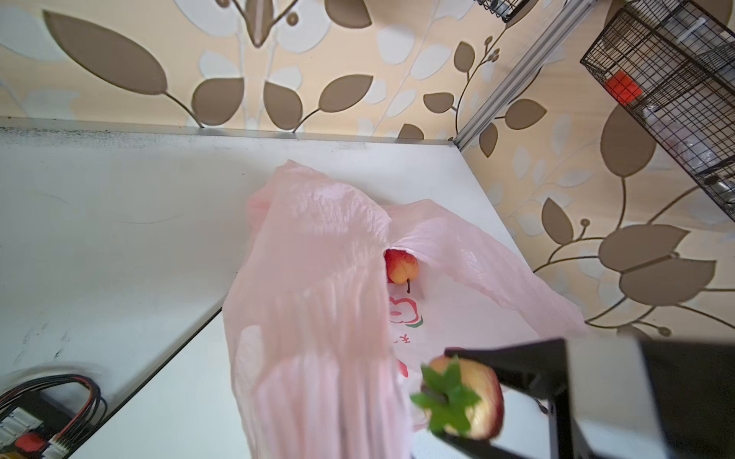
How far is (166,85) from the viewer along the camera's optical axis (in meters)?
0.371

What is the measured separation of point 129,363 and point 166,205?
18.1cm

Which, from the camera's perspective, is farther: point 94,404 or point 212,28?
point 212,28

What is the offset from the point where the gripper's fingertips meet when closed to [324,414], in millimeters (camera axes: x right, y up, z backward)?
(-22, -44, -46)

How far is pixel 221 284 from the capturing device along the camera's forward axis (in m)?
0.326

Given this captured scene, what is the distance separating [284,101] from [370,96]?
0.177 meters

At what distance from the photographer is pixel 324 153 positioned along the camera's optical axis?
0.513 m

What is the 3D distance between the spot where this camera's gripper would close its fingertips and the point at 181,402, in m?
0.268

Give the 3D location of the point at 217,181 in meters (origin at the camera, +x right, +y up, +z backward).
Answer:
(-0.229, 0.069, -0.390)

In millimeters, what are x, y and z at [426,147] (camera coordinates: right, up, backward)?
(157, 203, -679)

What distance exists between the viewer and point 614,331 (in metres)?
0.558

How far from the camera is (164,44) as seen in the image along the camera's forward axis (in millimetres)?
331

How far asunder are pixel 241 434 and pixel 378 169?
1.512 ft

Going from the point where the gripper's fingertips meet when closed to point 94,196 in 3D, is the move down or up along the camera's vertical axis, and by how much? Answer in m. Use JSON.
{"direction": "up", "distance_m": 0.089}

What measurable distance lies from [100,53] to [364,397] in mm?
472

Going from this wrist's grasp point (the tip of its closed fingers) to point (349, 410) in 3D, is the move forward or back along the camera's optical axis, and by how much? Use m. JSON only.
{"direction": "back", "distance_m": 0.026}

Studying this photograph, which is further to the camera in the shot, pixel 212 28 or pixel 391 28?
pixel 391 28

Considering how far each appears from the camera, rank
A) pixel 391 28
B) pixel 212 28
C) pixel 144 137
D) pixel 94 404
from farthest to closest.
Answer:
pixel 391 28, pixel 144 137, pixel 212 28, pixel 94 404

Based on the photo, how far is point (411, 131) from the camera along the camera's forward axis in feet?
2.210

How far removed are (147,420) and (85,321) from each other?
0.385 ft

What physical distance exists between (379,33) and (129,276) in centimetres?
48.2

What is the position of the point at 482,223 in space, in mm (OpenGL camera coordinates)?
(283, 12, -625)

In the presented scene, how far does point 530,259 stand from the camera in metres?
0.686

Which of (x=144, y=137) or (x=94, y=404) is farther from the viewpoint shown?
(x=144, y=137)

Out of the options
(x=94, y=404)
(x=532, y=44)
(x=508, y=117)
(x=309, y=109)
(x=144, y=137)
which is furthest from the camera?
(x=508, y=117)

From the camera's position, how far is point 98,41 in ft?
1.002

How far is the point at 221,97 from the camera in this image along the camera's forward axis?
1.362ft
